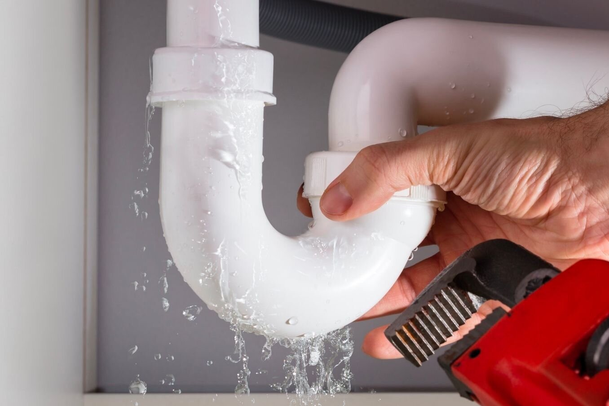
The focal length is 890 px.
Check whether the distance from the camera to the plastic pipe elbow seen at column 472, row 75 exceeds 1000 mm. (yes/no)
No
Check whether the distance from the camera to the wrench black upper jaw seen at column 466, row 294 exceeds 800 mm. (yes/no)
No
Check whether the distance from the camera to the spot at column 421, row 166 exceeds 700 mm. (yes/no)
No
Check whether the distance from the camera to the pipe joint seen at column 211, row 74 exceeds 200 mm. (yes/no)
Yes
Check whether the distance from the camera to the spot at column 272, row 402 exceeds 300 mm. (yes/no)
Yes
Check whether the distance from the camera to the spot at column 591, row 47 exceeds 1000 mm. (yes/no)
No
